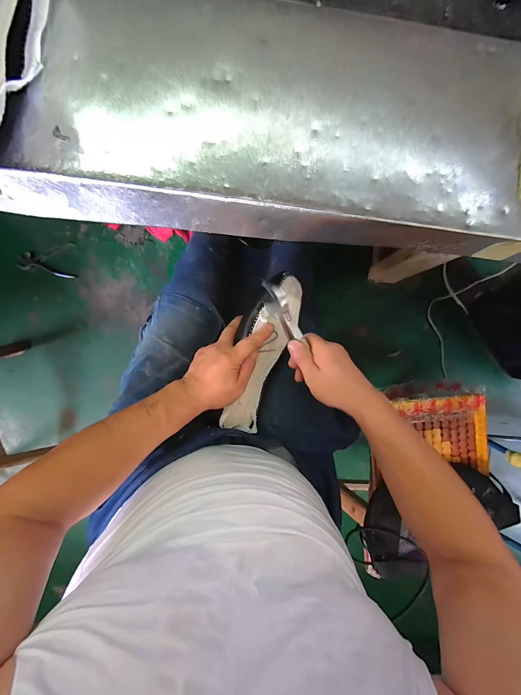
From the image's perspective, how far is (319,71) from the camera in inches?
11.86

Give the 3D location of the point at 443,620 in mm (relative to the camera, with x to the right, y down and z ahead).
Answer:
(176, 263, 267)

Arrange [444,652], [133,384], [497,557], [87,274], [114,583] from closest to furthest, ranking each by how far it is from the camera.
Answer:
[114,583], [444,652], [497,557], [133,384], [87,274]

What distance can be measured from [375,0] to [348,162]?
0.23m

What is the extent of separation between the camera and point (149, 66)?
0.29 meters

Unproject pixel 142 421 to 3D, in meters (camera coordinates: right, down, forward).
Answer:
(-0.147, 0.092, 0.345)

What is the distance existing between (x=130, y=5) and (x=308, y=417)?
0.53 metres

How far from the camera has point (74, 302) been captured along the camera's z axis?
92.4 centimetres

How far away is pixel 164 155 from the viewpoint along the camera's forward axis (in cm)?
29.9

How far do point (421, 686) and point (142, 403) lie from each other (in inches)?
13.88

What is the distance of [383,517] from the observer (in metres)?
0.49

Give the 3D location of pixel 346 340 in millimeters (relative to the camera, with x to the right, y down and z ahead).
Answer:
(296, -24, 954)

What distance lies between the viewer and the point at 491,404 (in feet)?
3.11

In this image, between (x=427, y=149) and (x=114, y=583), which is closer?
(x=114, y=583)

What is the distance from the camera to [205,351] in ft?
1.33

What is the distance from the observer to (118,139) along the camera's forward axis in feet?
0.96

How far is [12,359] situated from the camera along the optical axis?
2.958 feet

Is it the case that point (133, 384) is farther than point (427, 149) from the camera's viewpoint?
Yes

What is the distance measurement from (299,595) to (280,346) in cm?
28.9

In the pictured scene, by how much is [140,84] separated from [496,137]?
0.40 m

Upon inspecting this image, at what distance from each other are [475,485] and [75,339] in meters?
1.15

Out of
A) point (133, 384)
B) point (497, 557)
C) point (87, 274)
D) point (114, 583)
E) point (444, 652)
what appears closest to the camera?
point (114, 583)
